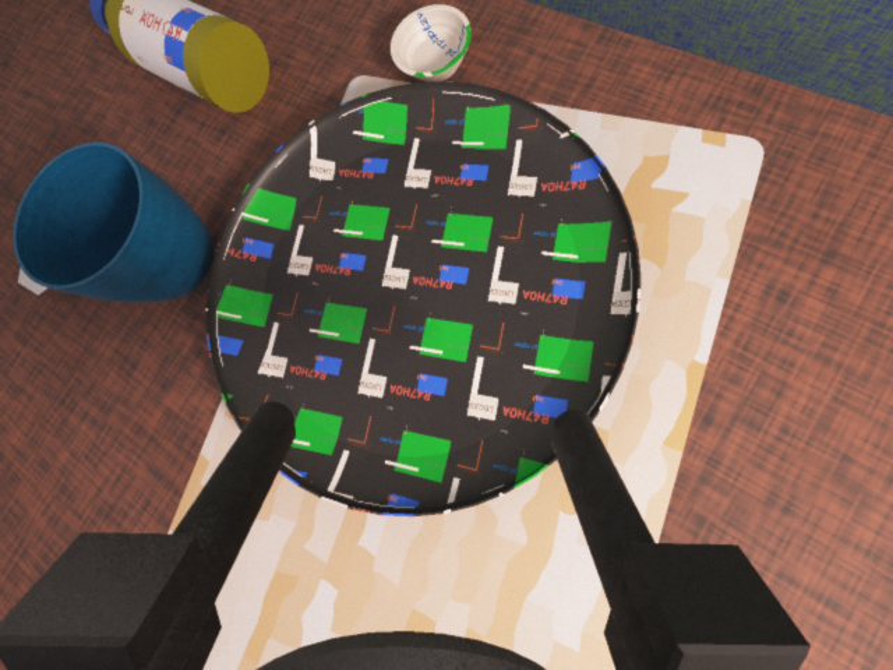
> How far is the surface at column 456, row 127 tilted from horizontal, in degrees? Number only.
21
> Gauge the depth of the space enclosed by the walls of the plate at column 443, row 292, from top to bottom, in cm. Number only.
1.6
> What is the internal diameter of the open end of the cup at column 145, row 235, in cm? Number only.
8.1
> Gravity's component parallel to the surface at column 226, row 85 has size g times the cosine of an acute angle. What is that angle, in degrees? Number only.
0
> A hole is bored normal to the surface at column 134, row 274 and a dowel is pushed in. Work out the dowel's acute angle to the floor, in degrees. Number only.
3
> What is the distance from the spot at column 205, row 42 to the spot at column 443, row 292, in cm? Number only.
20.7
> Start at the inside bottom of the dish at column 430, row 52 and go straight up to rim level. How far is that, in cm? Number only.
1.3
